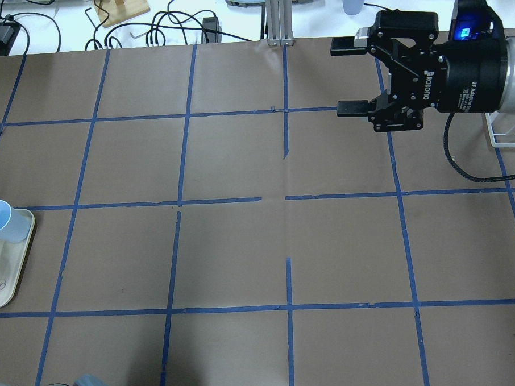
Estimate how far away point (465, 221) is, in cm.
83.8
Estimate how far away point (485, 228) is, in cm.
83.0
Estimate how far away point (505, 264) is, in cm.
79.9
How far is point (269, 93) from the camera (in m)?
1.003
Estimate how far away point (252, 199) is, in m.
0.890
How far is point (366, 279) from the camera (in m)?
0.800
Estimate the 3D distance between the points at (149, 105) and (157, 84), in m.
0.071
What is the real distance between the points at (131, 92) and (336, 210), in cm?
61.8
